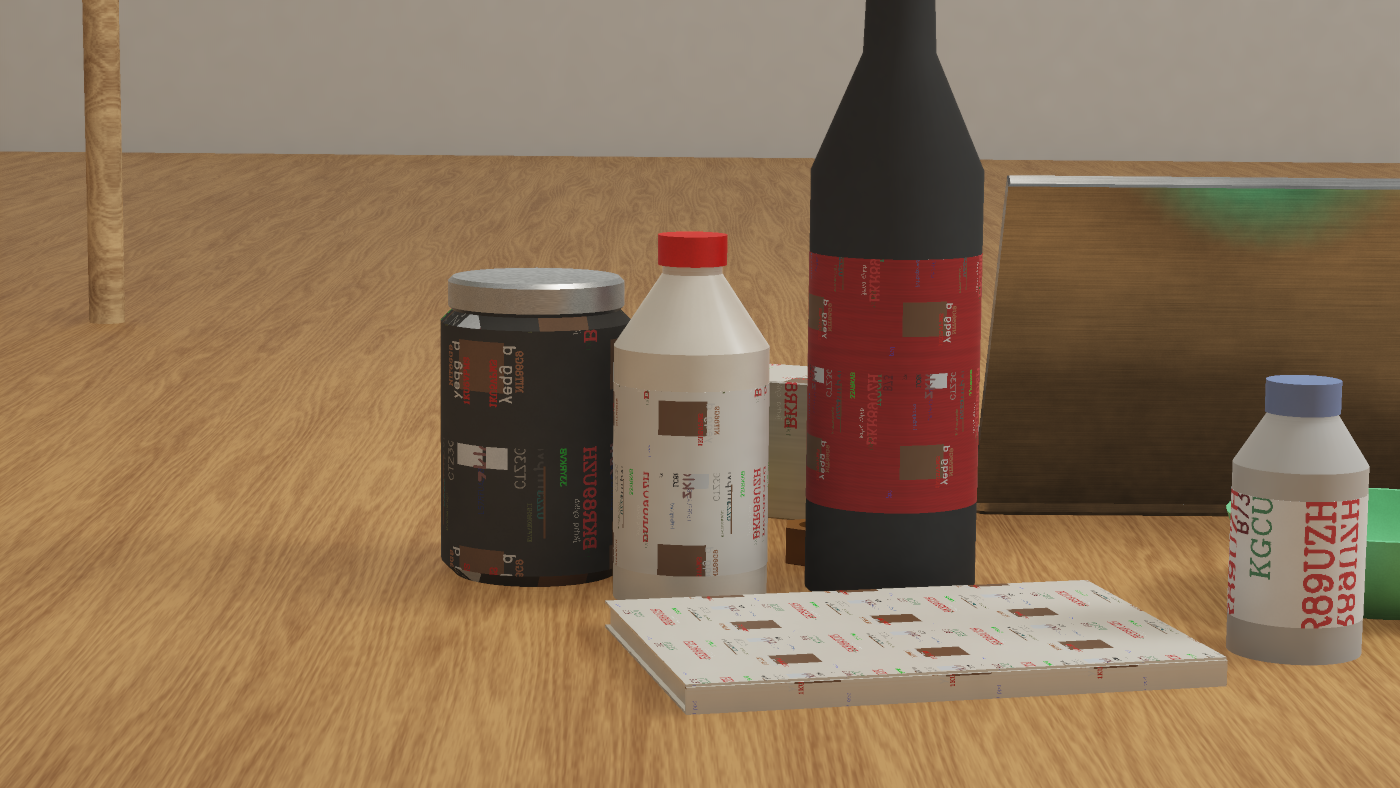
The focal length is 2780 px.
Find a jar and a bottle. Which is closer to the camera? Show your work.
Jar: pixel (529, 425), depth ≈ 122.1 cm
Bottle: pixel (1298, 530), depth ≈ 109.7 cm
Comparison: 109.7 < 122.1
Closer to the camera: bottle
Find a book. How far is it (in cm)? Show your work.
Position in the image: (905, 646)
Edge pixels: (634, 658), (1185, 634)
Span in pixels = √((1185 - 634)² + (658 - 634)²) = 552 px
True span ≈ 21.9 cm
Depth = focal length · true span / span in pixels = 2780 · 21.9 / 552 = 110.3 cm
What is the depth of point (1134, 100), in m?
4.533
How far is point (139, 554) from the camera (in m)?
1.301
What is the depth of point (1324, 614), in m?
1.102
